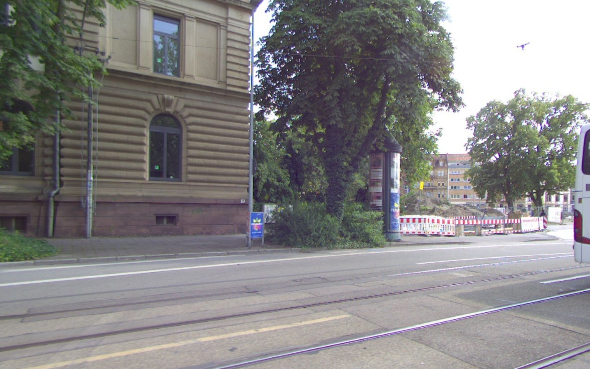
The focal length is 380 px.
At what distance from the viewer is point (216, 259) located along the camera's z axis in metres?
10.7

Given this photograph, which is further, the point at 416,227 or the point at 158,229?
the point at 416,227

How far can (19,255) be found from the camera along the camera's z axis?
1024 cm

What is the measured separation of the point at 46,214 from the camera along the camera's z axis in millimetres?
15686

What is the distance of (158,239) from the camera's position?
49.8 feet

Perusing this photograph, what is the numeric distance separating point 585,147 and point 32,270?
38.8 ft

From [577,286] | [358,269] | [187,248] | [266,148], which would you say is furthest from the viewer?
[266,148]

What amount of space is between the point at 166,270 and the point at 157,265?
0.94 meters

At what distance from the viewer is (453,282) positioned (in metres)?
7.39

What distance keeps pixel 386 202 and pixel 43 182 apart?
14.5 meters

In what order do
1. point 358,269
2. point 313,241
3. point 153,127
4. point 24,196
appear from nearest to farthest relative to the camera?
point 358,269 < point 313,241 < point 24,196 < point 153,127

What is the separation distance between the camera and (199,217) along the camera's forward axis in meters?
18.6

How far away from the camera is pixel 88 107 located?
16277mm

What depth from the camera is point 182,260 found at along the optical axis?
411 inches

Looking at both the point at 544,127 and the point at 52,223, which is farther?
the point at 544,127

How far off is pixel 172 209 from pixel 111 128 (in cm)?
423

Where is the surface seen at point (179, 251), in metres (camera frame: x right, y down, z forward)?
(-3.59, 2.00, 12.03)

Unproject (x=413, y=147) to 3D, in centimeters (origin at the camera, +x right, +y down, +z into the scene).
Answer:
(1162, -343, 3754)

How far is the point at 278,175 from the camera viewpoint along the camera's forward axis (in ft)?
81.2

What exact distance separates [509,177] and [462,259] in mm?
58150

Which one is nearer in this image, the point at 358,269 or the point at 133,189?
the point at 358,269

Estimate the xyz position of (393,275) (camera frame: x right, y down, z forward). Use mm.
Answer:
(2130, 1891, 8091)

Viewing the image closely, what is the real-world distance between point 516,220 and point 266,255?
2371 cm
